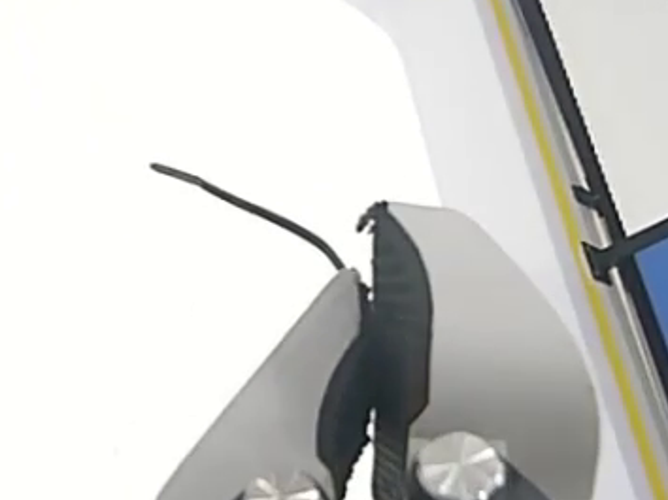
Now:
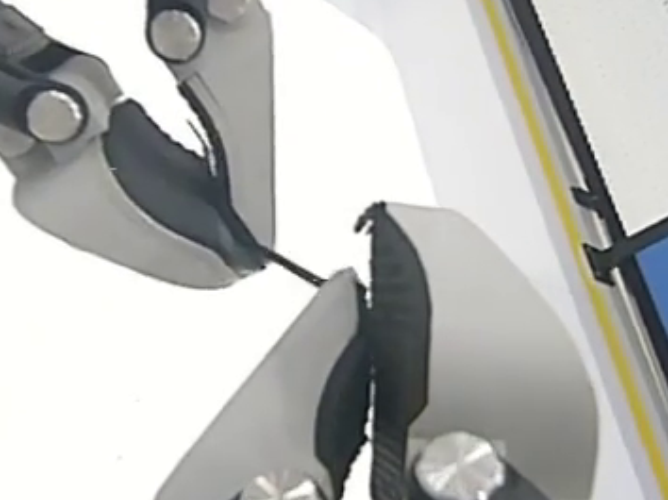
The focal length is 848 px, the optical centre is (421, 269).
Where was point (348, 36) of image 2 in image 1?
[354, 28]
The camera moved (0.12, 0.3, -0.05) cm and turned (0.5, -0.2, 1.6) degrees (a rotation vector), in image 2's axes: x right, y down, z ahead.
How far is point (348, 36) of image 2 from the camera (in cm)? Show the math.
In image 1: (354, 28)
Lens distortion: small
Corrected for the turn = (354, 28) rotated by (-0.5, 0.2, -1.6) degrees = (351, 38)
Disparity in x = 351 - 348 = 3 px, too small to triangulate
Estimated depth ≈ 60.3 cm
